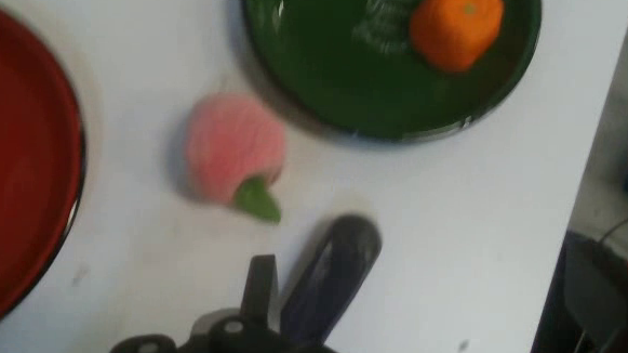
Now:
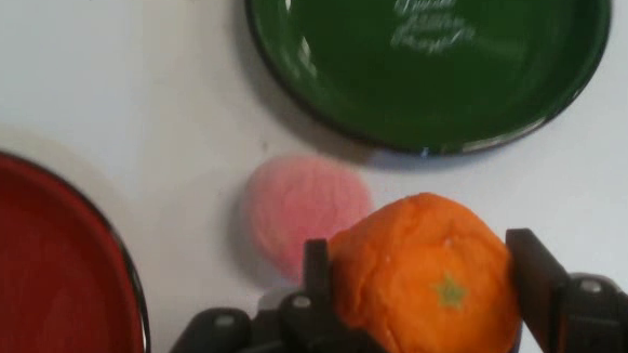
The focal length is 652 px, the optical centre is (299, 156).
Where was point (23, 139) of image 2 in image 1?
[28, 14]
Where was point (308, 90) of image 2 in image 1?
[269, 48]
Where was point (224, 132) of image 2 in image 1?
[193, 61]
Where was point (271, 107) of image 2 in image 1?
[238, 53]
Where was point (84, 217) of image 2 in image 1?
[58, 91]
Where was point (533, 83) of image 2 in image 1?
[452, 100]
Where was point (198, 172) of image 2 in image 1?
[161, 86]
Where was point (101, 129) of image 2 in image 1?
[93, 26]
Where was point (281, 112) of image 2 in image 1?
[245, 59]
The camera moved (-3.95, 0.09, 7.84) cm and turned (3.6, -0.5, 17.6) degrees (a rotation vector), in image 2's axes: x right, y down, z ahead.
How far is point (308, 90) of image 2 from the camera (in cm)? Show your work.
Same point in image 1: (269, 48)
Lens distortion: small
Without the rotation = (269, 48) rotated by (-3.6, 0.5, -17.6) degrees = (250, 102)
Shift in x = 250 - 308 = -58 px
Pixels from centre = 250 - 299 = -49 px
Depth = (focal length · move right - pixels from centre · move ahead) / shift = (652 · (-3.95) - (-49) · 7.84) / (-58) = (-2575.4 - (-384.16)) / (-58) = -2191.24 / (-58) = 37.8 cm
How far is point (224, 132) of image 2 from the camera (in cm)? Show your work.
Same point in image 1: (193, 61)
Lens distortion: small
Without the rotation = (193, 61) rotated by (-3.6, 0.5, -17.6) degrees = (182, 137)
Shift in x = 182 - 224 = -42 px
Pixels from centre = 182 - 299 = -117 px
Depth = (focal length · move right - pixels from centre · move ahead) / shift = (652 · (-3.95) - (-117) · 7.84) / (-42) = (-2575.4 - (-917.28)) / (-42) = -1658.12 / (-42) = 39.5 cm
